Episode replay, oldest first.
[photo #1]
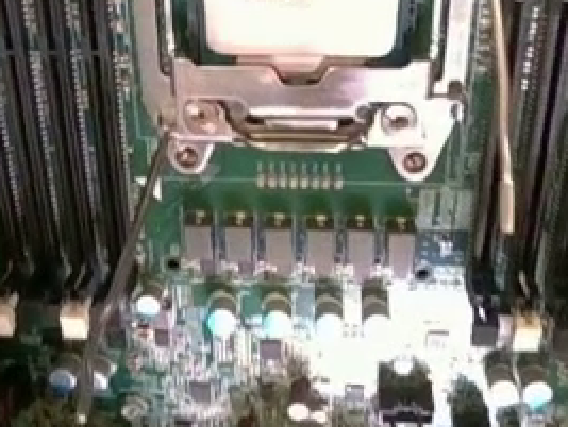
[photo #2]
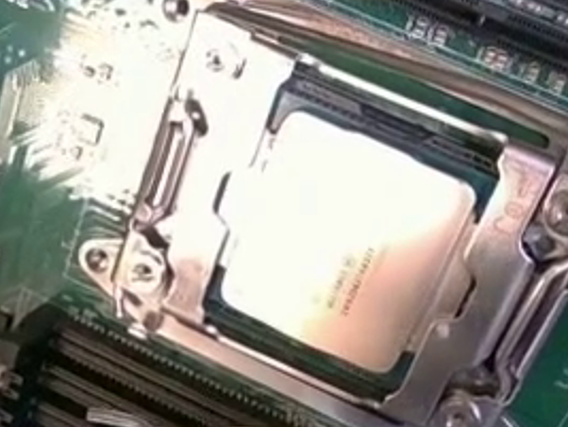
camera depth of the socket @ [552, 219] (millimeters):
149
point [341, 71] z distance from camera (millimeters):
153
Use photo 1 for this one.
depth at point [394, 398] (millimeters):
235
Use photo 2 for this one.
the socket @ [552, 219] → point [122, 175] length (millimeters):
85
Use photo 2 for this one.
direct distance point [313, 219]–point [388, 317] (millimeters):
23
